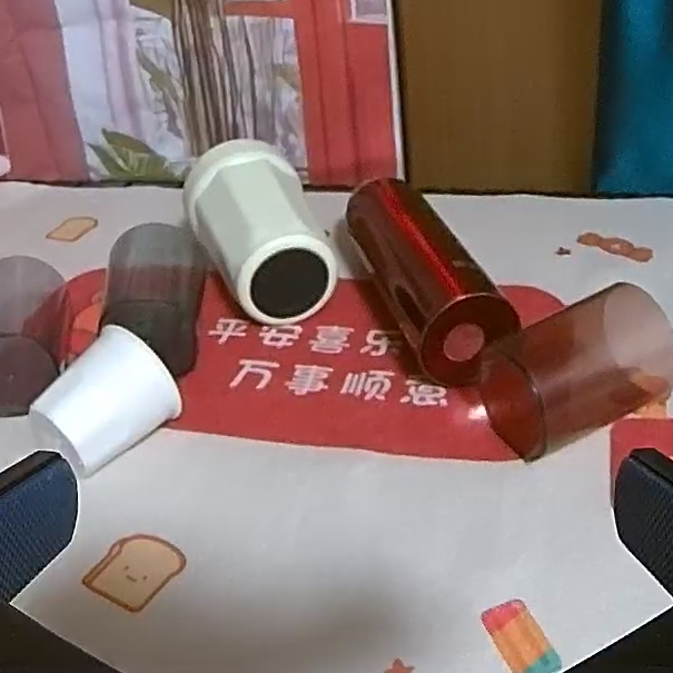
left or right: which way should the white paper cup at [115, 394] move to be centred horizontally in the shot?
right

Express, in the camera's frame, the shift needed to bring the white paper cup at [115, 394] to the location of the translucent brown tumbler at [603, 358]: left/right, up/down, forward/back.
right by 256 millimeters / up by 22 millimeters / back by 22 millimeters

Check this for me: is the translucent brown tumbler narrower than 84 millimeters?
yep

